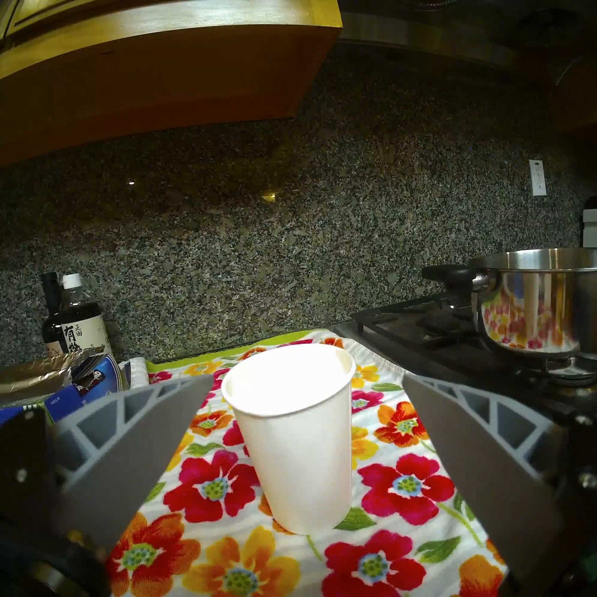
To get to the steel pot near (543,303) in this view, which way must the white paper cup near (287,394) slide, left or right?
right
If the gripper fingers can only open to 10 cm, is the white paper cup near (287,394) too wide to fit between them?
no
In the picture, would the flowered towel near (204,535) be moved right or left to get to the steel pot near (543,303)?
right
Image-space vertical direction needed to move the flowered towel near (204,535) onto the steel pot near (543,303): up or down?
up
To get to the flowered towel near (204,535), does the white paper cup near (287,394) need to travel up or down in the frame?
down
